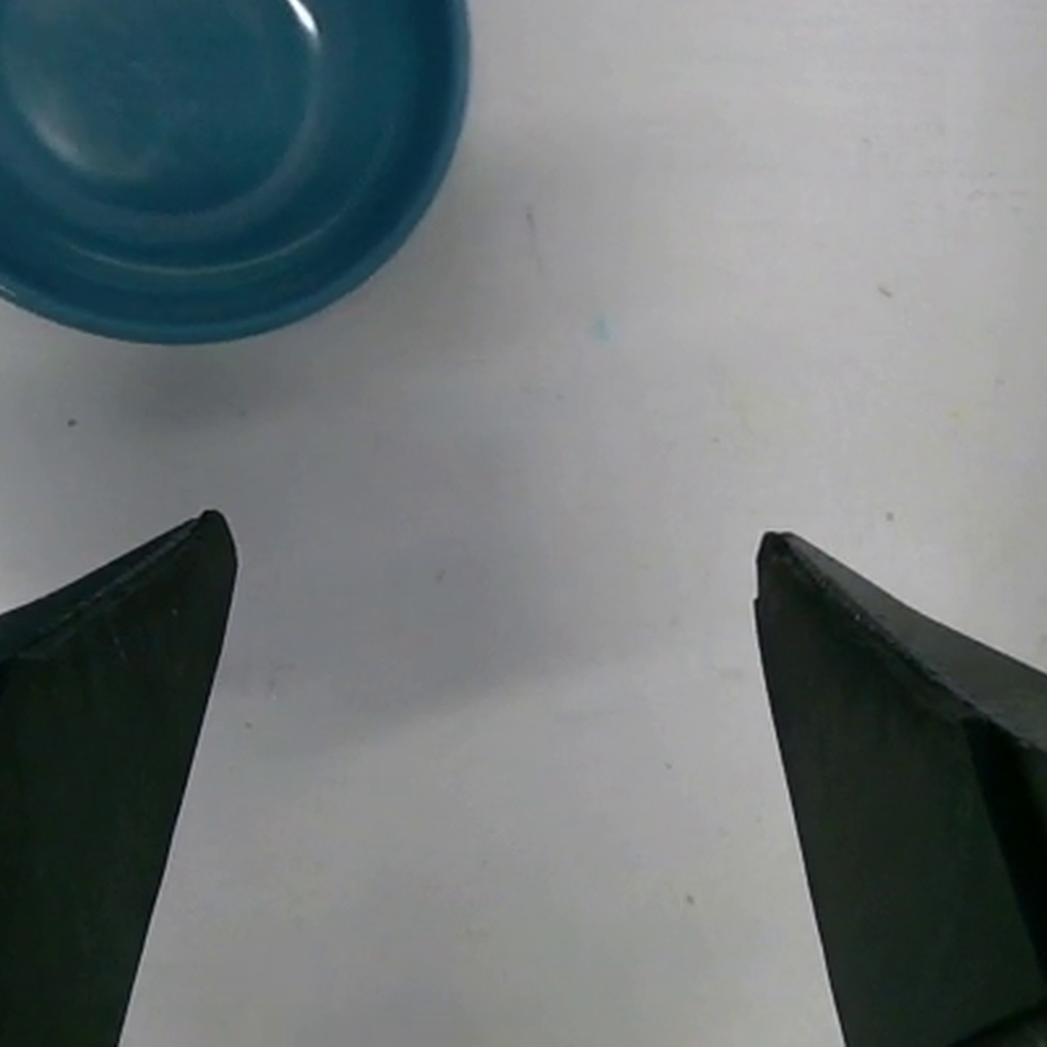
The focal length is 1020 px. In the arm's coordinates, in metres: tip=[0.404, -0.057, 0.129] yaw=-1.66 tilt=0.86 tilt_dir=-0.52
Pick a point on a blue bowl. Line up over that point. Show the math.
Blue bowl: at (139, 42)
Where the gripper would land: (308, 447)
Gap right in the picture ≈ -0.038 m
Gap up in the picture ≈ 0.090 m
Picture right, in the arm's axes = (cos(yaw), sin(yaw)) = (cos(-1.66), sin(-1.66)) = (-0.089, -0.996)
Picture up, in the arm's axes = (-sin(yaw), cos(yaw)) = (0.996, -0.089)
Move = gap right * picture right + gap up * picture up = -0.038 * (-0.089, -0.996) + 0.090 * (0.996, -0.089) = (0.093, 0.030) m
Goal = tip + move = (0.404, -0.057) + (0.093, 0.030) = (0.497, -0.027) m
Length of the move = sqrt(0.093^2 + 0.030^2) = 0.098 m
Lined up before the move (within 0.02 m)? 0.098 >= 0.02, so no
